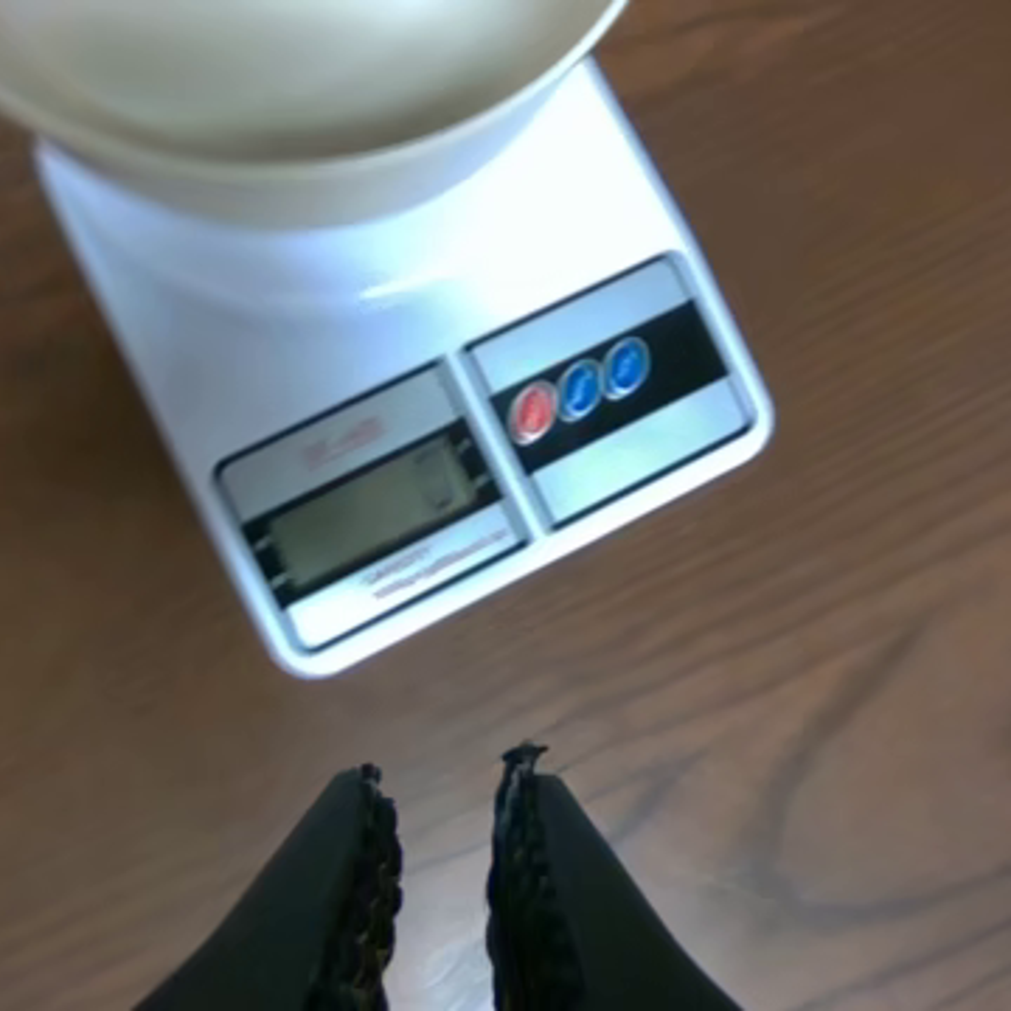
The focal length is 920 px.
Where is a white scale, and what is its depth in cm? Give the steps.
Location: (453, 380)
Endpoints: (158, 424), (656, 176)
Span in pixels = sqrt((656 - 158)^2 + (424 - 176)^2) = 556 px
Actual span ≈ 15.2 cm
Distance = focal length * actual span / span in pixels = 920 * 15.2 / 556 = 25.2 cm
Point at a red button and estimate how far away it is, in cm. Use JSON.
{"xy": [534, 405], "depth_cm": 24.6}
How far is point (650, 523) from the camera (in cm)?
26.2
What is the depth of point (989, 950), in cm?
25.1
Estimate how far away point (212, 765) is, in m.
0.24
